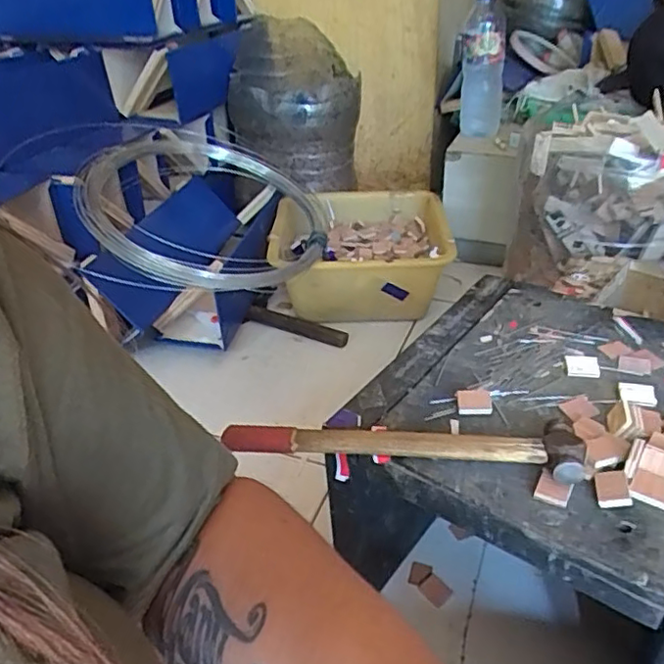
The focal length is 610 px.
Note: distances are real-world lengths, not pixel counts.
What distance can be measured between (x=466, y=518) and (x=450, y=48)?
95.2cm

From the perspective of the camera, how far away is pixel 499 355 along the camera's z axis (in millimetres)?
511

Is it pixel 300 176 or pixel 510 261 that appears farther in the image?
pixel 300 176

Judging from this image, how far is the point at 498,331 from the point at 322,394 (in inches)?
13.38

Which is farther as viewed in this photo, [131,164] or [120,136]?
[120,136]

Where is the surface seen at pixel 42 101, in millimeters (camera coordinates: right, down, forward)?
(-486, -387, 1023)

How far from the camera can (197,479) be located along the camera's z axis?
26.6cm

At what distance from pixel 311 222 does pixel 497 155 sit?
0.996 ft

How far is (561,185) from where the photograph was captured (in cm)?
74.5

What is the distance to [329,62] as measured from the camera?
106.1cm

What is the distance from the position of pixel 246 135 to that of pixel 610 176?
1.996 feet

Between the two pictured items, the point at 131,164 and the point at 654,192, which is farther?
the point at 131,164

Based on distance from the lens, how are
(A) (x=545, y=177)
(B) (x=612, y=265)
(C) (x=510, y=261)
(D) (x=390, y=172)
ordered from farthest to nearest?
(D) (x=390, y=172) > (C) (x=510, y=261) > (A) (x=545, y=177) > (B) (x=612, y=265)

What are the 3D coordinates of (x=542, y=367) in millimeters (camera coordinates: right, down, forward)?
(170, 29, 493)

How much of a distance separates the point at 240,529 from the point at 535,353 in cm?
32.9

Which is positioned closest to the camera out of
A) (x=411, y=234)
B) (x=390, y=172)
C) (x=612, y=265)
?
(x=612, y=265)

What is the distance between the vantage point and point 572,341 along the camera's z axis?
519 mm

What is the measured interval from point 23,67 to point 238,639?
1.083 metres

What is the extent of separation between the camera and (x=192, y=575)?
250 mm

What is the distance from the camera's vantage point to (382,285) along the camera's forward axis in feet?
2.834

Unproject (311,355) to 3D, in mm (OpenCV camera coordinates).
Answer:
(-29, 35, 876)

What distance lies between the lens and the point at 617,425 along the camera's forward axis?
0.423m

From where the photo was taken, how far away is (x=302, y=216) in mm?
963
